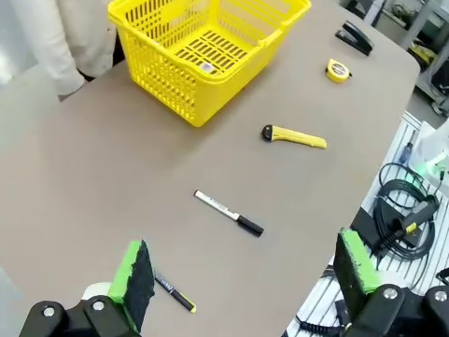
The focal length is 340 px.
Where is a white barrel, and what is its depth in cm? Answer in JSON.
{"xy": [229, 213], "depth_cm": 57.9}
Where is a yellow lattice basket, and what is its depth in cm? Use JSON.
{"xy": [206, 34], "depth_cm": 80.9}
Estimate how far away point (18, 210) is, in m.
0.493
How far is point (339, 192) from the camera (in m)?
0.662
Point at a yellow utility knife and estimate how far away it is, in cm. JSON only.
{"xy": [294, 136], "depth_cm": 69.4}
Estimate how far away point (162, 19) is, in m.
0.660
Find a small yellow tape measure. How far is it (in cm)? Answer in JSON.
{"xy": [339, 70], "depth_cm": 83.8}
